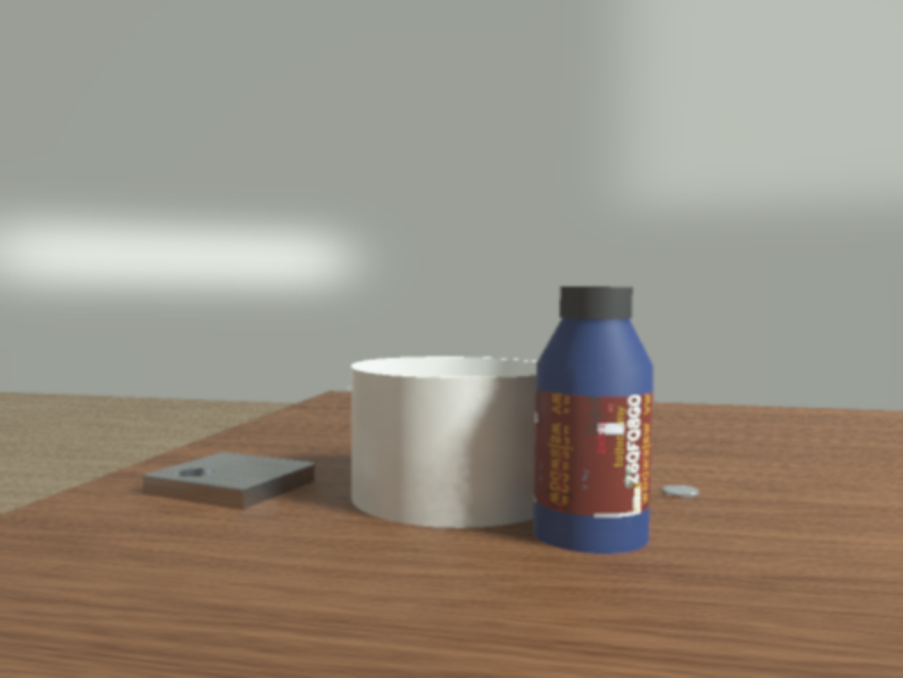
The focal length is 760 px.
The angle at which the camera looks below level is 4°.
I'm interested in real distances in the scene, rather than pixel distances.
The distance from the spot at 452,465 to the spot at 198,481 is 129 mm.
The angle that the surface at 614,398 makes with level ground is 89°.
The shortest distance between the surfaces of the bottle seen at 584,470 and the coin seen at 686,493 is 57 mm.
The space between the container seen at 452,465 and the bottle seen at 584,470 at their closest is 6 mm.
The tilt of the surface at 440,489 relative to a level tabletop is 89°.
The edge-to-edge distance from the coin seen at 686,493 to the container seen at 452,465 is 57 mm.
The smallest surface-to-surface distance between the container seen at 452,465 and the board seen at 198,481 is 28 mm.
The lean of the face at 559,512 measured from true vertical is 1°.
